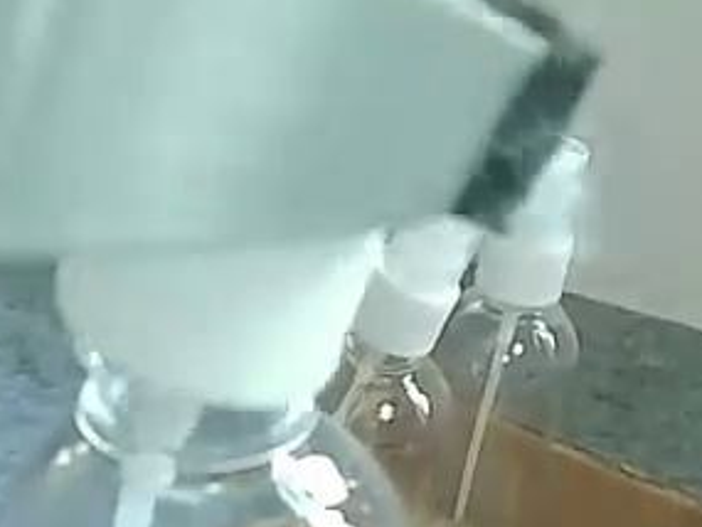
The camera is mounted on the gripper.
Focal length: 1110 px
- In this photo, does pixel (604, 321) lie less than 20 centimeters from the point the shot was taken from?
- no
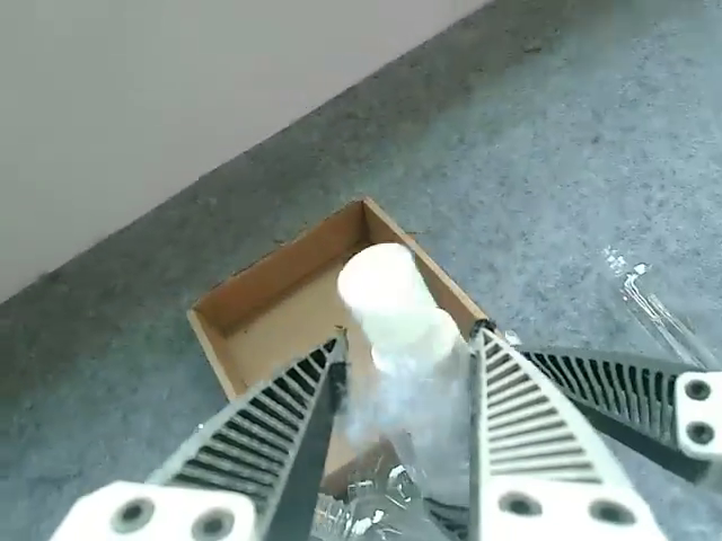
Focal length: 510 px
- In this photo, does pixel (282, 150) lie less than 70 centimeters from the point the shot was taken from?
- yes
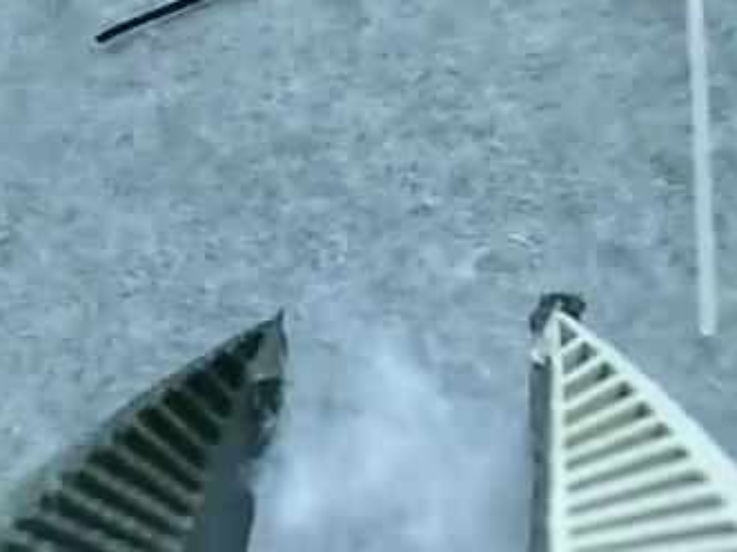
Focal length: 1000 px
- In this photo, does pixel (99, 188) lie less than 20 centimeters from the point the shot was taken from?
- no
